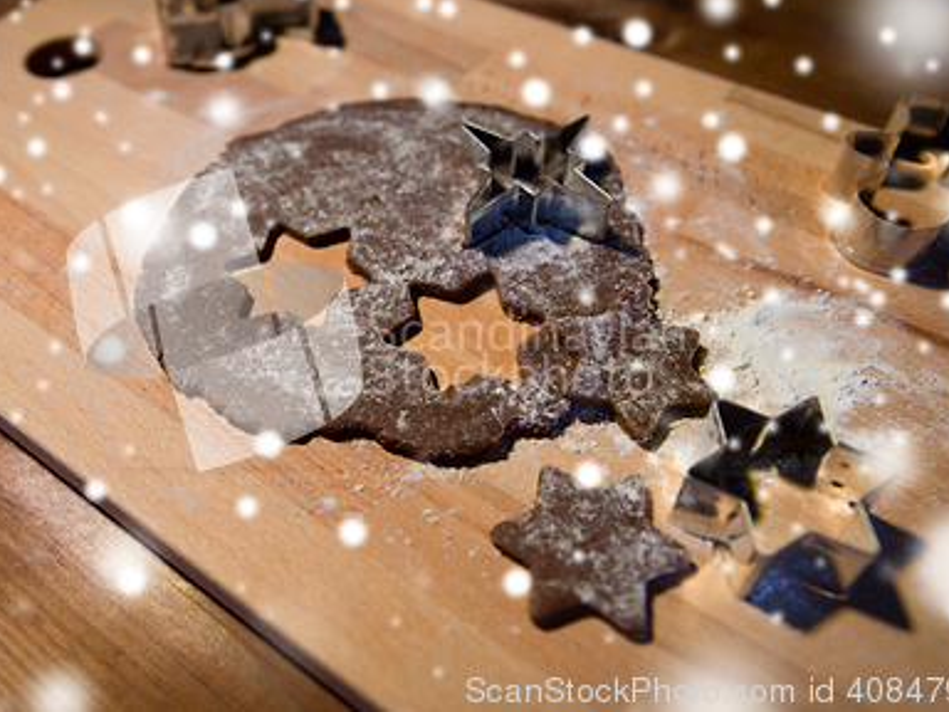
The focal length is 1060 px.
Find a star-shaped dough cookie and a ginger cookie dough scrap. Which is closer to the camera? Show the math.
Star-shaped dough cookie: pixel (591, 552), depth ≈ 34.3 cm
Ginger cookie dough scrap: pixel (401, 263), depth ≈ 42.4 cm
Comparison: 34.3 < 42.4
Closer: star-shaped dough cookie
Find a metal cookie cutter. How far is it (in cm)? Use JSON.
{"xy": [797, 463], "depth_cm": 36.4}
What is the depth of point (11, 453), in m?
0.391
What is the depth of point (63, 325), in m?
0.420
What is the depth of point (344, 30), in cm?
55.1
